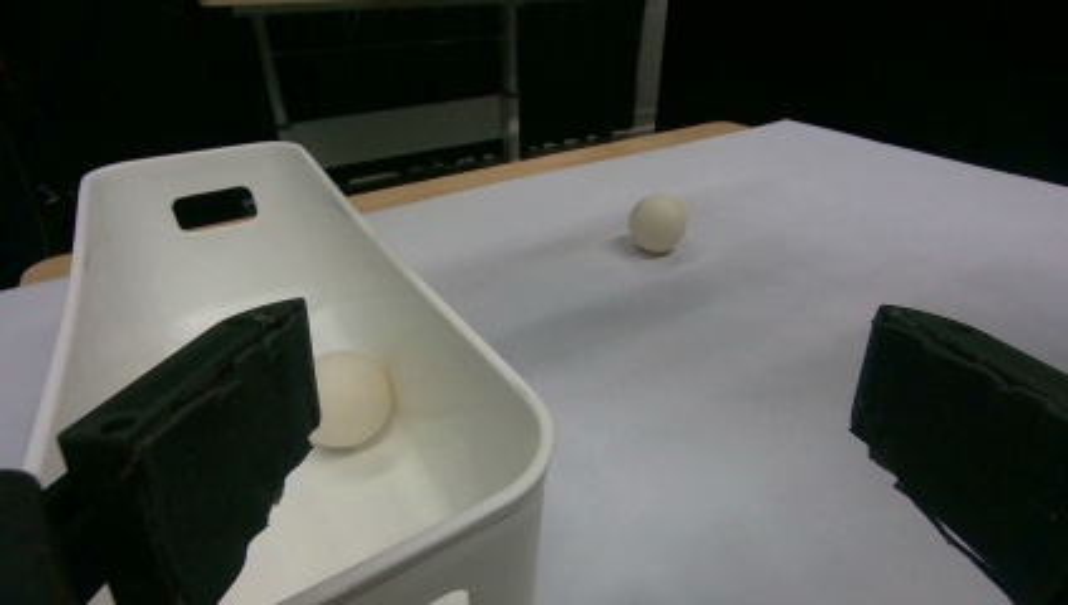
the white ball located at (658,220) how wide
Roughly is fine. ~0.04 m
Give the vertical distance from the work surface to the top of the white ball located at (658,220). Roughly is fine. ~0.04 m
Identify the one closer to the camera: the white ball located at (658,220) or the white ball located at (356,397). the white ball located at (356,397)
